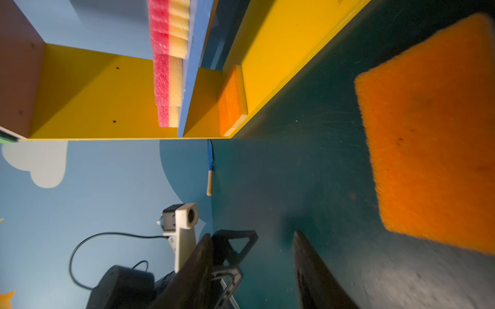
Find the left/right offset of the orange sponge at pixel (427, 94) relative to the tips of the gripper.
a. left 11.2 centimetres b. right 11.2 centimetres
b
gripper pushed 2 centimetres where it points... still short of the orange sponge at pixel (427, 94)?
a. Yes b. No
a
